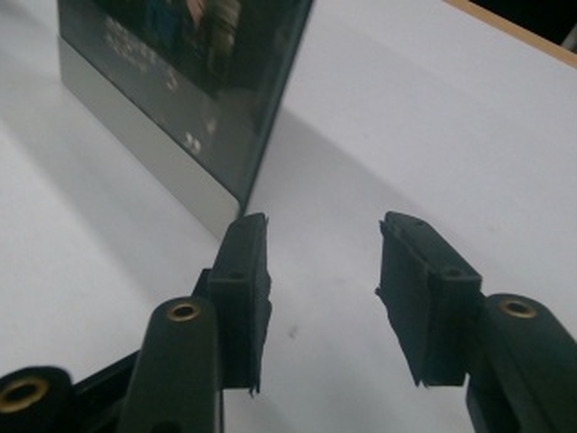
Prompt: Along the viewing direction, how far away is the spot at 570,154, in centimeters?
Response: About 27.2 centimeters from the camera.

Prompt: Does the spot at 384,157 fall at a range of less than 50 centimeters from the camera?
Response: Yes

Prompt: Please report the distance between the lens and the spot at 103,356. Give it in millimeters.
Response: I'd estimate 143 millimeters.

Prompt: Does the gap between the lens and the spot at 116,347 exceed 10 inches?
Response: No

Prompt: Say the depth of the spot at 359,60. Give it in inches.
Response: 11.8 inches or so.

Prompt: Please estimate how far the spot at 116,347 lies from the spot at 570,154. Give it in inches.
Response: They're about 12.0 inches apart.

